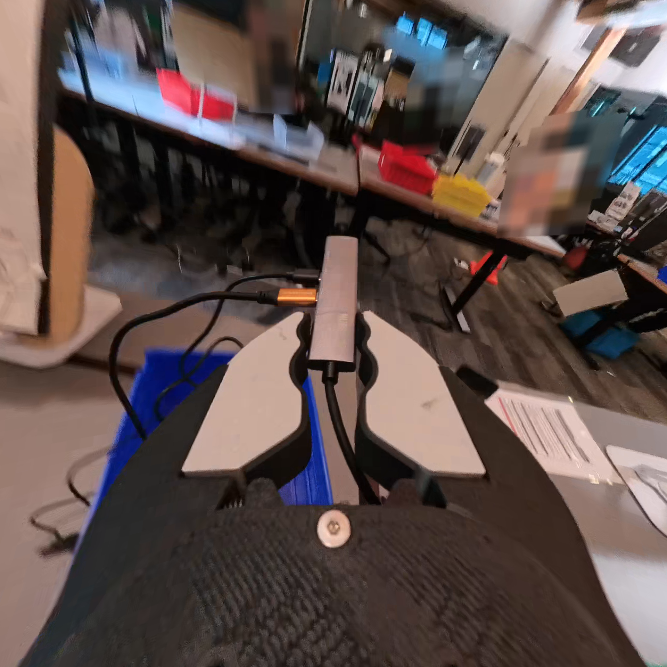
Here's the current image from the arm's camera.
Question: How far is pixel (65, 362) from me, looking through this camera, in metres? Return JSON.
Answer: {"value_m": 0.411}

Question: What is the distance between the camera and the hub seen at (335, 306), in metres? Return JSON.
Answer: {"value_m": 0.138}

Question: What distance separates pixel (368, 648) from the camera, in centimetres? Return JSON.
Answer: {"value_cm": 3.8}

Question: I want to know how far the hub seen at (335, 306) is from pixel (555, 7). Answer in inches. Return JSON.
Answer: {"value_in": 316.5}

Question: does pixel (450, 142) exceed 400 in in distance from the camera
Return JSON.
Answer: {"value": false}

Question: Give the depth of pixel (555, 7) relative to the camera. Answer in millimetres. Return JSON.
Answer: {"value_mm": 4700}

